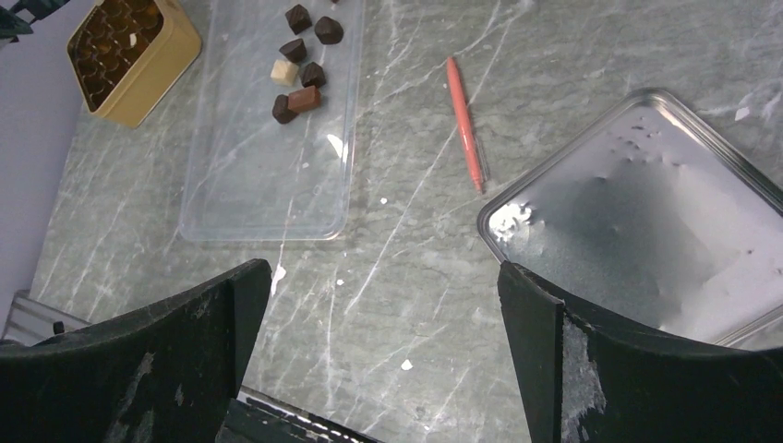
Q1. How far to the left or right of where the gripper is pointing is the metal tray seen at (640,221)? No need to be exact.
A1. Right: 8 inches

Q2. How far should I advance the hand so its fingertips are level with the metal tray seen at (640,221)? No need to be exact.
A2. 5 inches

